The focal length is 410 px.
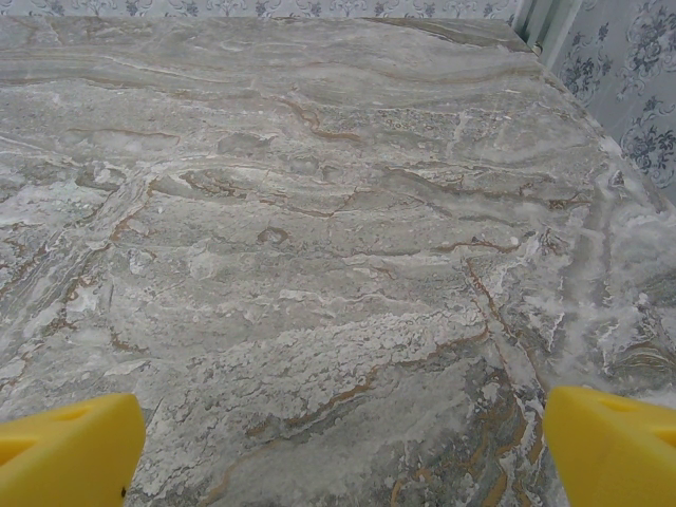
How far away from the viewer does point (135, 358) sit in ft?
0.53

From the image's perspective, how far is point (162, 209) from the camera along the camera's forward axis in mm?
214

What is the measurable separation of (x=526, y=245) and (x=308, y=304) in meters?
0.12

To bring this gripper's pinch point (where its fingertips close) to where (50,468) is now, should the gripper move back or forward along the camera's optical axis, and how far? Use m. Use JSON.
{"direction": "back", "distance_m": 0.027}

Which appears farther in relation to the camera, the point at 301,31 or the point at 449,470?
the point at 301,31

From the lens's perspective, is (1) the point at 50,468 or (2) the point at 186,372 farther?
(2) the point at 186,372

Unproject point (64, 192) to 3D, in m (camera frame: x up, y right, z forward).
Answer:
(0.032, -0.146, 0.217)

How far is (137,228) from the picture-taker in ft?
0.67

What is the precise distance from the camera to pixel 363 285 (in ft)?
0.63

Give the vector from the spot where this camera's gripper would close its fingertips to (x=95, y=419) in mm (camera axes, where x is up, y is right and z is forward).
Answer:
(4, -48, -15)

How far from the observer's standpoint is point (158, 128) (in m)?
0.26

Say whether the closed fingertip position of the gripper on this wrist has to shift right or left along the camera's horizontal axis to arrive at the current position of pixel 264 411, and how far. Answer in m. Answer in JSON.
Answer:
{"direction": "left", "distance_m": 0.029}

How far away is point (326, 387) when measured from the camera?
16.0 cm

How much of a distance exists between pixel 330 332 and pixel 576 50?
40.2cm

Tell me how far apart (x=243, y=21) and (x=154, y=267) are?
0.892 ft

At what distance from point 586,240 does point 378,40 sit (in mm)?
243

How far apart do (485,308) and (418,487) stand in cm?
8.2

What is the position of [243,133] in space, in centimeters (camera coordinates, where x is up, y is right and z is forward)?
(7.6, -6.0, 25.8)

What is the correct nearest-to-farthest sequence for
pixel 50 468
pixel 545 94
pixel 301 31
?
pixel 50 468
pixel 545 94
pixel 301 31

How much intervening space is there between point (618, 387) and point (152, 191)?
0.24 m

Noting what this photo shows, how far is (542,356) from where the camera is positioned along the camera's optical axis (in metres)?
0.17

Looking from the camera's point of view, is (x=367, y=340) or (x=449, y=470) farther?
(x=367, y=340)

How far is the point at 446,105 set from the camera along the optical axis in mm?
295

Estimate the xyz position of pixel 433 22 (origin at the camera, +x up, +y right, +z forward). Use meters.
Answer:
(0.217, 0.088, 0.384)

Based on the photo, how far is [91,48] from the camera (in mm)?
316

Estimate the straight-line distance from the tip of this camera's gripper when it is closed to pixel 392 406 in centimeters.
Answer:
7.0

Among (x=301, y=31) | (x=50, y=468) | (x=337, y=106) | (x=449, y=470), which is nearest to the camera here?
(x=50, y=468)
